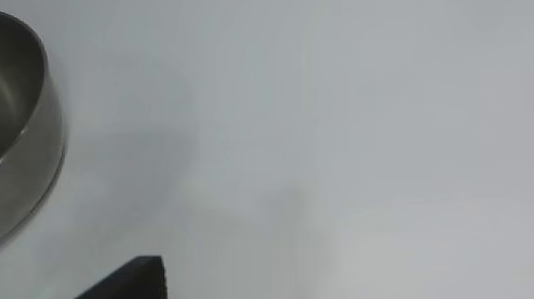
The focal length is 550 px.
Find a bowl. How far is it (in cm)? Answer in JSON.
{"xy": [29, 131], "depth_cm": 33.8}
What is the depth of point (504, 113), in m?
0.418
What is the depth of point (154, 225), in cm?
36.5
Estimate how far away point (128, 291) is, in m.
0.102
